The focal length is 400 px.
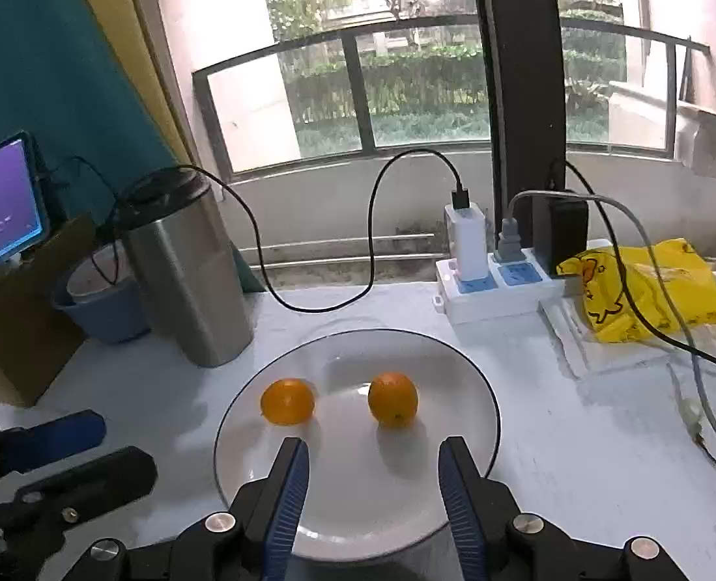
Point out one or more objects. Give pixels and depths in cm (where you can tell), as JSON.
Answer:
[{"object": "white charger", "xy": [466, 239], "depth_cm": 31.9}, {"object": "cardboard box", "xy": [10, 333]}, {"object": "black cable", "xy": [261, 261]}, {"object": "white plate", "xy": [411, 486], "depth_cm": 20.8}, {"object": "yellow duck-print bag", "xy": [647, 291], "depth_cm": 22.1}, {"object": "power strip", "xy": [498, 291], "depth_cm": 32.0}]

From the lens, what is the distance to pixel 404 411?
0.234m

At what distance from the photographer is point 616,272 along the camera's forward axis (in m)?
0.242

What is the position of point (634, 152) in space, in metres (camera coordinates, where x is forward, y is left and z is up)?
(1.577, -1.355, 0.742)

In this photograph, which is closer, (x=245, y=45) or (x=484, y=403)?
(x=484, y=403)

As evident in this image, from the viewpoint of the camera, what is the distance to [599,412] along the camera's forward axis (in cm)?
22.3

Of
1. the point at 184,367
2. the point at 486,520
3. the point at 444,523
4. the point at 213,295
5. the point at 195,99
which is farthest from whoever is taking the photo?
the point at 195,99

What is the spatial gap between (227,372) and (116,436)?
0.392 feet

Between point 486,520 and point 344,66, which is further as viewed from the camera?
point 344,66

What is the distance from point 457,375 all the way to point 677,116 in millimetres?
2043

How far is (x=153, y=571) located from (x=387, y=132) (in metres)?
1.901

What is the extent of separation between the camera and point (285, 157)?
6.325 feet

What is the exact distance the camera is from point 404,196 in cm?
180.7

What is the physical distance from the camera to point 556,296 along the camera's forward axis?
31.3 centimetres

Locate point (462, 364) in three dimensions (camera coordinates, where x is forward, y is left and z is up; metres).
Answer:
(0.251, -0.068, -0.047)

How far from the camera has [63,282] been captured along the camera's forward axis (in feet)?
1.271

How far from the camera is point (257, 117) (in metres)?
1.806

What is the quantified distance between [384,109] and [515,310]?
1.628 m
